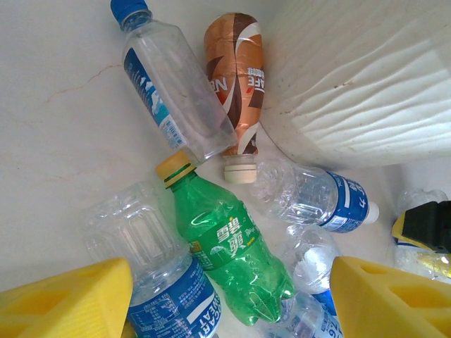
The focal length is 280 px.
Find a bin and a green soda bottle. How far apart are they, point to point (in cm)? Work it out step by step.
Bin: pixel (352, 84), depth ~ 21.6 cm
Green soda bottle: pixel (225, 246), depth ~ 21.9 cm
Difference in the image plane ~ 16.2 cm
Depth difference = 21.9 - 21.6 = 0.3 cm
Total distance = sqrt(difference in the image plane**2 + depth difference**2) = sqrt(16.2**2 + 0.3**2) = 16.2 cm
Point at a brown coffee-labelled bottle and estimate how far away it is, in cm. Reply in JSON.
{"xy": [236, 78], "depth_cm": 26.0}
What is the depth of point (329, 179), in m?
0.289
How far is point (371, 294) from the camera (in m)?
0.068
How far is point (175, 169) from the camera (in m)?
0.226
